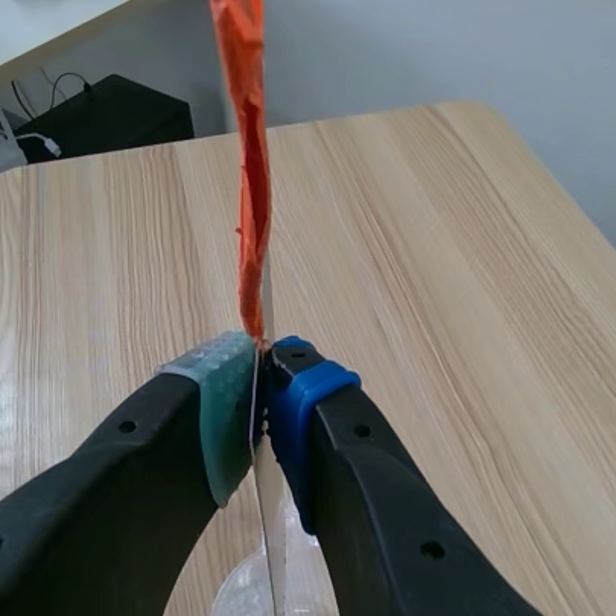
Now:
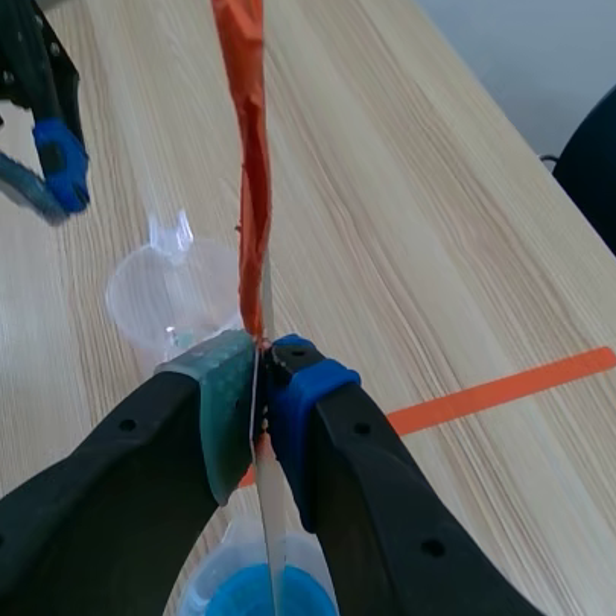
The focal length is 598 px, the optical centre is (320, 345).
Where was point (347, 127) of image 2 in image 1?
[476, 323]
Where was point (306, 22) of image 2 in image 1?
[418, 185]
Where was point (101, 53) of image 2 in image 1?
[191, 226]
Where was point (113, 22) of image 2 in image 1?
[205, 186]
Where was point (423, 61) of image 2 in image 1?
[557, 235]
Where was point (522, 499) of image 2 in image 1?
out of view
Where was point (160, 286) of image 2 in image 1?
[260, 551]
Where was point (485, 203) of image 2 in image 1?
out of view
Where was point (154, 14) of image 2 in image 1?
hidden
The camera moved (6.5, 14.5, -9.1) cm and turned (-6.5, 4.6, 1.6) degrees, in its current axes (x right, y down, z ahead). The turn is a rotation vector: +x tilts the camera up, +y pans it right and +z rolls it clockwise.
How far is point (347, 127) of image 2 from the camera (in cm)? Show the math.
Same point in image 1: (476, 323)
Lens distortion: small
Corrected for the turn = (476, 323) rotated by (6.5, -4.6, -1.6) degrees = (425, 252)
Parallax in y = 252 - 127 = 125 px
Pixels from centre = 252 - 345 = -93 px
Depth = (focal length * move down - pixels from centre * move ahead) / parallax = (598 * 14.5 - (-93) * (-9.1)) / 125 = (8671 - 846.3) / 125 = 7824.7 / 125 = 62.6 cm
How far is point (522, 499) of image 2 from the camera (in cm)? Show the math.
Same point in image 1: out of view, so can't triangulate
Estimated depth: about 42.4 cm
